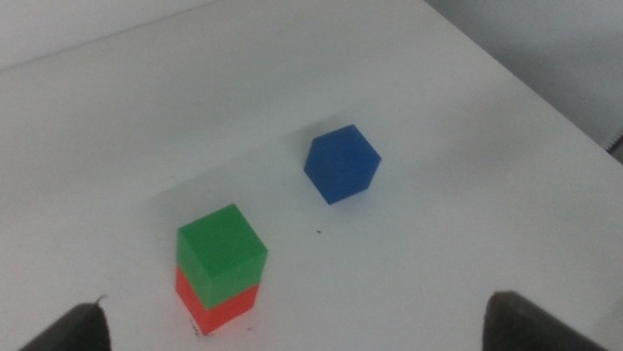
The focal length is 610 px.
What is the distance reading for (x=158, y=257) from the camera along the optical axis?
546mm

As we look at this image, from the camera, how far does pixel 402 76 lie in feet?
2.407

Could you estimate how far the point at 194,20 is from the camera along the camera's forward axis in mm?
740

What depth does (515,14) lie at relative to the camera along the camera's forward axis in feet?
3.034

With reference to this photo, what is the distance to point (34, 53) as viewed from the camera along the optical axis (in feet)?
2.171

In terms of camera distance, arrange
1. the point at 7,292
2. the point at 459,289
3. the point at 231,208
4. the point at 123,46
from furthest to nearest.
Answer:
the point at 123,46
the point at 459,289
the point at 7,292
the point at 231,208

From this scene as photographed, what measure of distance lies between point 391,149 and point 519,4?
1.306 feet

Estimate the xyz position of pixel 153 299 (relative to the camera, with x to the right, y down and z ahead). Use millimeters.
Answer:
(-137, 107, 521)

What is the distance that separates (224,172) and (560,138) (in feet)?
1.262

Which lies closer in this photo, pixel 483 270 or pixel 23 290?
pixel 23 290

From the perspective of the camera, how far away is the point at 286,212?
1.952ft

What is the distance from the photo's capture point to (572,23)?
0.857m

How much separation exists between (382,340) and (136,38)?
44.0 centimetres

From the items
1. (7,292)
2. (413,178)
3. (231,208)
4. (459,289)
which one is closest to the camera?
(231,208)

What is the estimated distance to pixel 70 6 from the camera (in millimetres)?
647

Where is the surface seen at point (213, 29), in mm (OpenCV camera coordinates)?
(-118, -177, 736)

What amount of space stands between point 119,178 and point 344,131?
0.226 metres

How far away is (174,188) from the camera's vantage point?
23.33 inches

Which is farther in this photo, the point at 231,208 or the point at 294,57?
the point at 294,57

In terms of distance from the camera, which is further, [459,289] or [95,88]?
[95,88]

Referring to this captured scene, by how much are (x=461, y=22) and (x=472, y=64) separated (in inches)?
10.87

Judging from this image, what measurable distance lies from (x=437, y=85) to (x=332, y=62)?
0.417 feet

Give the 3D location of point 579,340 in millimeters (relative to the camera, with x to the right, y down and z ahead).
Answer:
(41, 26, 96)
